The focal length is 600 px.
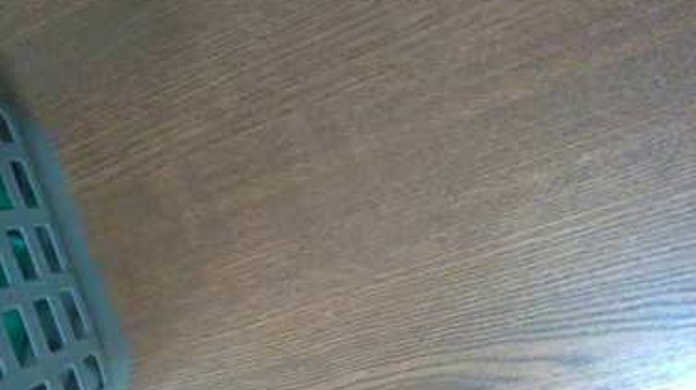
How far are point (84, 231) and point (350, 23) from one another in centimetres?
19.7

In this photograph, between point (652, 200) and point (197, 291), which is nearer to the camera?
point (652, 200)

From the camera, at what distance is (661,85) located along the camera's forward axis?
0.29 m

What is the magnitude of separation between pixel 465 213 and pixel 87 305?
214mm

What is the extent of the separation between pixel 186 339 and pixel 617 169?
0.24 meters

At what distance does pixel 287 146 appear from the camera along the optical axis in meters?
0.32

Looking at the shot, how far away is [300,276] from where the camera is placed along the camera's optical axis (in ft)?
1.07

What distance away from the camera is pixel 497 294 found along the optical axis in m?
0.31

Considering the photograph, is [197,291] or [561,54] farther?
[197,291]

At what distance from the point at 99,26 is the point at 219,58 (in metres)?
0.08

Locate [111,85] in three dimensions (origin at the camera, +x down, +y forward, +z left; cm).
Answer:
(-6.4, 33.9, 13.7)

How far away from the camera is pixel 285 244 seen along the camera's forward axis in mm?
328

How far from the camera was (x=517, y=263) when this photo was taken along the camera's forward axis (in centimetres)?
30.8

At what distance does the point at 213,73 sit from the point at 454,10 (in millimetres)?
130

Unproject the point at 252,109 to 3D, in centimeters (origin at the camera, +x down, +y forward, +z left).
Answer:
(-4.6, 32.6, 5.3)

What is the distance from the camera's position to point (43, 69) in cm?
34.6

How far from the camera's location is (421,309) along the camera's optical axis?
1.041 feet

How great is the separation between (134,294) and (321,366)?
11.8 centimetres

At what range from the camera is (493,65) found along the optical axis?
0.999ft

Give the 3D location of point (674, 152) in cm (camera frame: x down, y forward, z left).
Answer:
(-1.9, 29.4, -15.1)

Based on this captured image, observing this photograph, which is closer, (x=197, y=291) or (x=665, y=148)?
(x=665, y=148)
